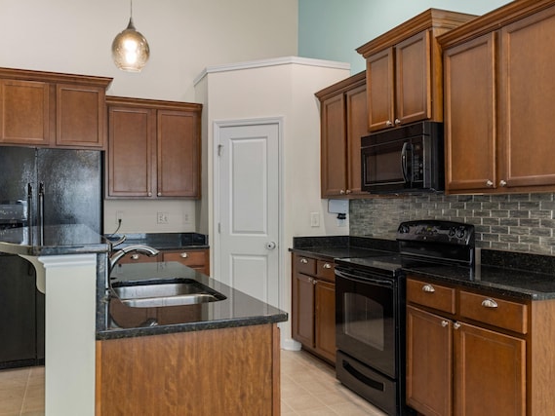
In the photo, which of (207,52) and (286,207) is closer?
(286,207)

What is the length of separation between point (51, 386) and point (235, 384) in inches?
22.2

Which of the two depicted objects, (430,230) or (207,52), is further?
(207,52)

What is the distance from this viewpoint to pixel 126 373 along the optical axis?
1.53 metres

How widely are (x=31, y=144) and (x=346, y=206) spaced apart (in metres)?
2.78

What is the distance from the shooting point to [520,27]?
243 cm

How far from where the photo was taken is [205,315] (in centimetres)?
166

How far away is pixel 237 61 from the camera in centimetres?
542

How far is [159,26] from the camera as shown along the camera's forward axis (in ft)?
16.9

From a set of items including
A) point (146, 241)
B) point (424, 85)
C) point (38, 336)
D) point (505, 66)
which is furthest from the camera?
point (146, 241)

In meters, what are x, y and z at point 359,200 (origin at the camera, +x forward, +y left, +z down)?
(4.45, -0.74, -0.07)

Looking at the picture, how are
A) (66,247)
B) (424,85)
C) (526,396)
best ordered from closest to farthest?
(66,247) → (526,396) → (424,85)

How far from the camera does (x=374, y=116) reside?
137 inches

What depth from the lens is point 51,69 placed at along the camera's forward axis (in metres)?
4.73

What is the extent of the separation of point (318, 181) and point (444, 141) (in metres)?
1.70

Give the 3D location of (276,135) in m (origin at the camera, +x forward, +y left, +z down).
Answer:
(4.45, 0.01, -0.65)

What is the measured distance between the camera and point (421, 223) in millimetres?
3475

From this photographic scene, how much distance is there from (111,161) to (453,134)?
126 inches

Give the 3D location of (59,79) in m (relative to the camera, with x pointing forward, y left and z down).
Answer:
(4.20, 1.85, -1.09)

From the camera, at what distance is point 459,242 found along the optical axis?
3.08 metres

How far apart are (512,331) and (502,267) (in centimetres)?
77

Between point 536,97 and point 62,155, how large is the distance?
3.46 meters

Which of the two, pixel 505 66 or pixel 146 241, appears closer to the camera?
pixel 505 66
